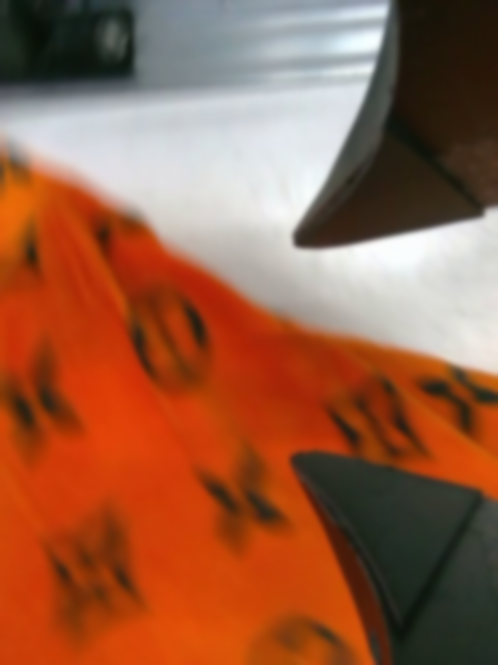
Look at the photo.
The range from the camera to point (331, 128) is 32.9 cm.
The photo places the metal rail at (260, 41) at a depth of 33.8 cm.
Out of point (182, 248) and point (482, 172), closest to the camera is point (482, 172).
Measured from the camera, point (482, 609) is 6.7 cm away.
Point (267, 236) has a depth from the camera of 32.8 cm.
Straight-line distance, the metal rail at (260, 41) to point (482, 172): 33.9 cm.
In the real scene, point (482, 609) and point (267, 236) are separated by 29.0 cm, point to point.
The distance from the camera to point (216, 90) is 33.9 cm.
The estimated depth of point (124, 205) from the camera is 33.9 cm.
